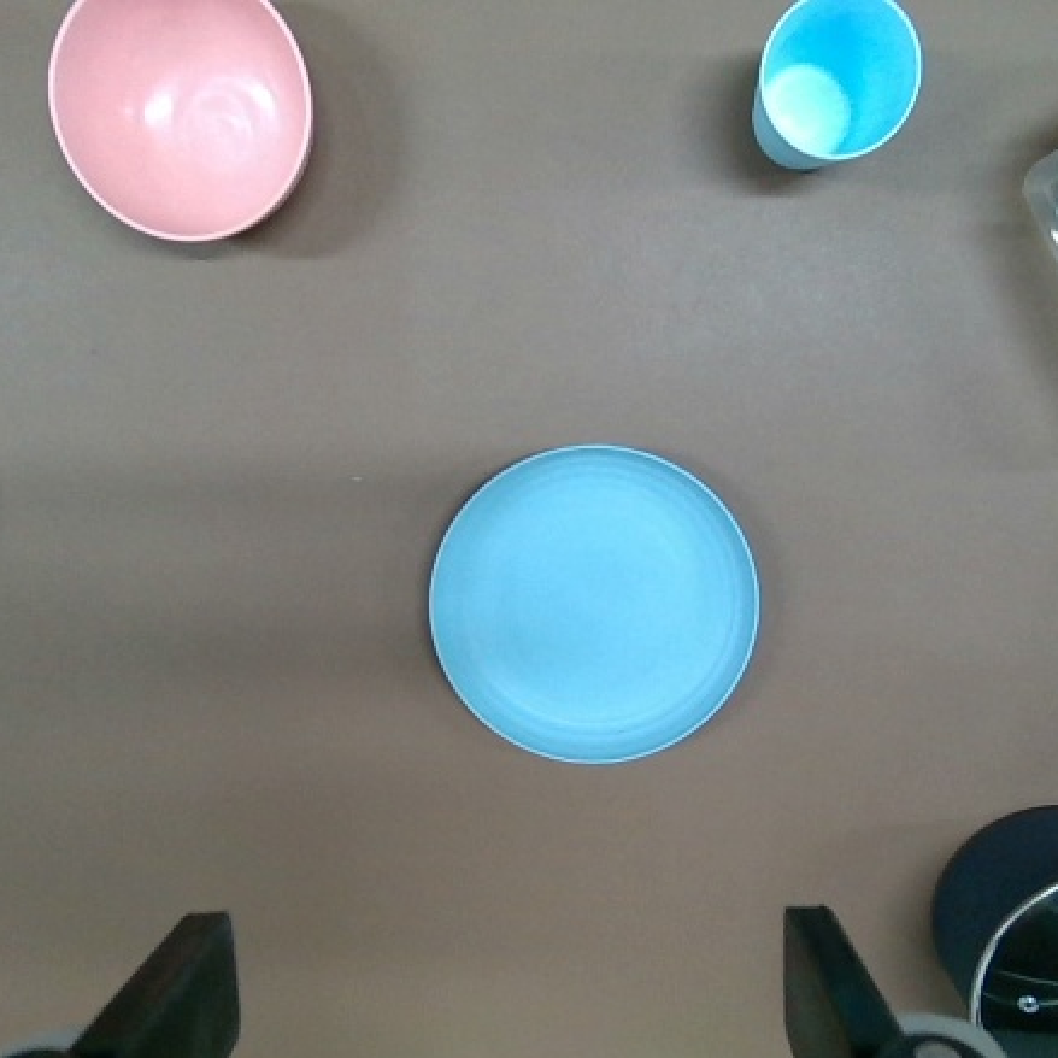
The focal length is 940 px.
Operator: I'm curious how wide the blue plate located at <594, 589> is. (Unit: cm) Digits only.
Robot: 20.1
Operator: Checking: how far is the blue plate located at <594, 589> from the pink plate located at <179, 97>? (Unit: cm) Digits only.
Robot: 36.5
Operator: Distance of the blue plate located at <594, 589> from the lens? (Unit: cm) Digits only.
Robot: 58.3
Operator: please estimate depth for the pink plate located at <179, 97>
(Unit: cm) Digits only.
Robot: 51.3
